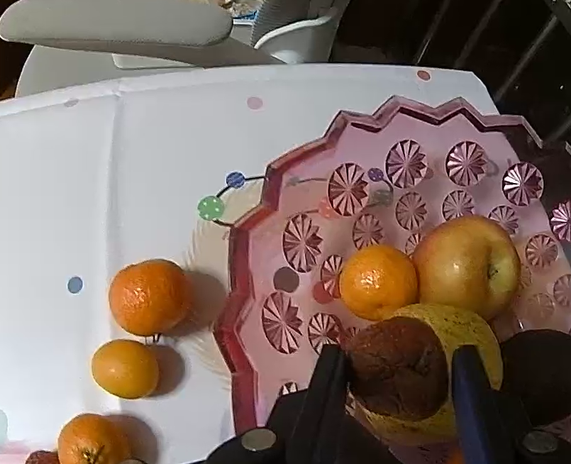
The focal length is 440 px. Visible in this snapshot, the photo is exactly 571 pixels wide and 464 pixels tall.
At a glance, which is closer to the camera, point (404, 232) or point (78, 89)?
point (404, 232)

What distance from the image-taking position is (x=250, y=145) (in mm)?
301

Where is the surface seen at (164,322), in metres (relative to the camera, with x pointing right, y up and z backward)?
(-0.062, -0.044, -0.211)

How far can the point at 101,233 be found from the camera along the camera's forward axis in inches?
10.24

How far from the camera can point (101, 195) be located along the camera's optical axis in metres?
0.272

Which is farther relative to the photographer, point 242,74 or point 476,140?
point 242,74

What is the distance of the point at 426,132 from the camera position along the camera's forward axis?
0.248 metres

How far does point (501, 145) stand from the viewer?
0.253 meters

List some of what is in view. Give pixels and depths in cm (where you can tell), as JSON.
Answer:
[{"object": "pink glass fruit bowl", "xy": [437, 180]}, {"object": "brown wrinkled fruit", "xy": [396, 379], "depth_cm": 10.6}, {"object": "cartoon tablecloth", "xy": [27, 208], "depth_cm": 26.2}, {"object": "tangerine", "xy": [378, 283], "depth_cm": 20.7}, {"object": "apple", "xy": [465, 265], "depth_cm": 20.4}]

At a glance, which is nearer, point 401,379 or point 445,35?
point 401,379

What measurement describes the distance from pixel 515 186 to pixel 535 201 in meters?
0.018

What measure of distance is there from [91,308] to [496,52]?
58.7 cm

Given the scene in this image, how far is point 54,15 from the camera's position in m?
0.318

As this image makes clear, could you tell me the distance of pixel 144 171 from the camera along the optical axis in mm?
283

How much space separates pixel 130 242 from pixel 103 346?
0.073 meters

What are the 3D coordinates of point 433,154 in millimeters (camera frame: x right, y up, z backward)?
(89, 48, -254)

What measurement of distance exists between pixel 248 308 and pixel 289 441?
101mm

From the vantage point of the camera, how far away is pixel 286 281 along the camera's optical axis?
20.7 centimetres
